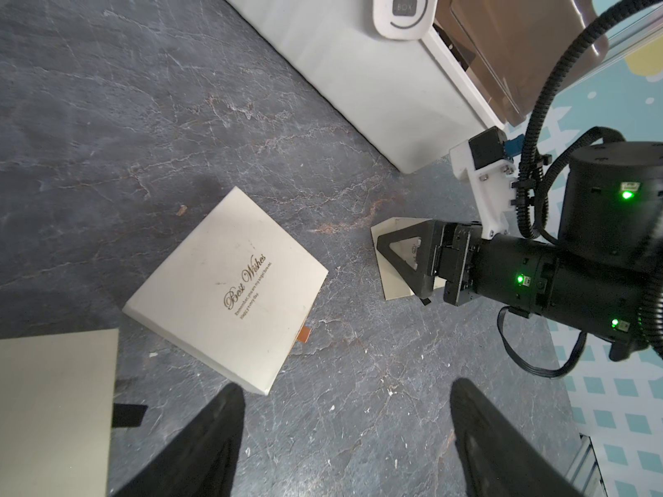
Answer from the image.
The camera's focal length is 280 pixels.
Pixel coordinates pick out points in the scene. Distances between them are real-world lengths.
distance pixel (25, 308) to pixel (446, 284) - 27.1 centimeters
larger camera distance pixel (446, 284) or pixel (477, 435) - pixel (446, 284)
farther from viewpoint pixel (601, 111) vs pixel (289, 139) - pixel (601, 111)
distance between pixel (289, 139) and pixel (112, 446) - 24.7 centimeters
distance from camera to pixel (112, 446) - 15.5 centimeters
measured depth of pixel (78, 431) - 12.4 centimeters
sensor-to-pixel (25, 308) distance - 14.9 centimeters
